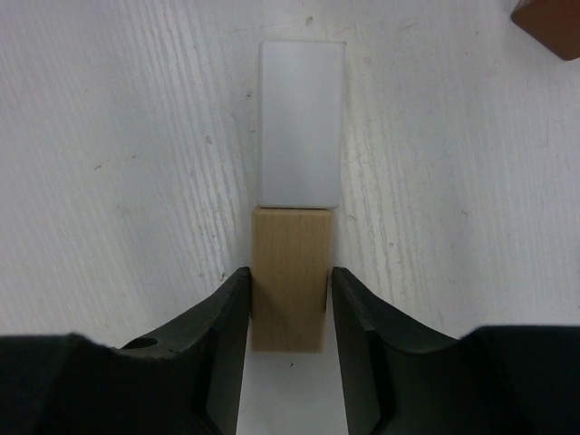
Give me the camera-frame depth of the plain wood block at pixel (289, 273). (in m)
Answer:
Roughly 0.136 m.
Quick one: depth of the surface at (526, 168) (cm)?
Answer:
Looks like 14.3 cm.
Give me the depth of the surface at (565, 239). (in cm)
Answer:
14.8 cm or so.
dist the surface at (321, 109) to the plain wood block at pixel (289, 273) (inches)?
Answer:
Approximately 2.4 in.
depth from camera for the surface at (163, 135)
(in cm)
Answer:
Somewhere near 14.0 cm.
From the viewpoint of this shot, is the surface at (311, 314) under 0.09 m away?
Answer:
No
